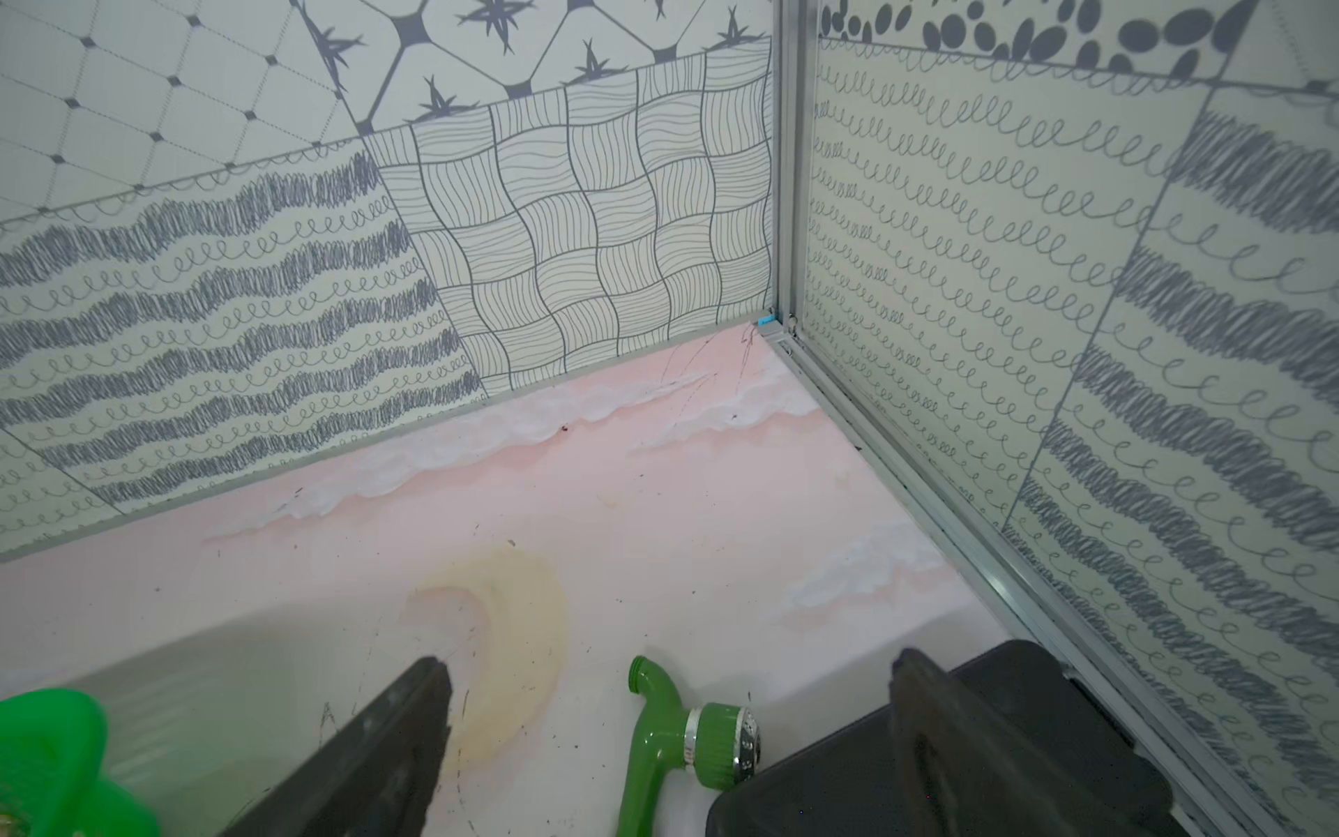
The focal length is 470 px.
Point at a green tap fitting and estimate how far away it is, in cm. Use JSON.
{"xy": [704, 739], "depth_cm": 24.8}
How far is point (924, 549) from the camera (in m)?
0.340
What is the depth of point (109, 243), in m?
0.388
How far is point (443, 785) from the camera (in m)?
0.281
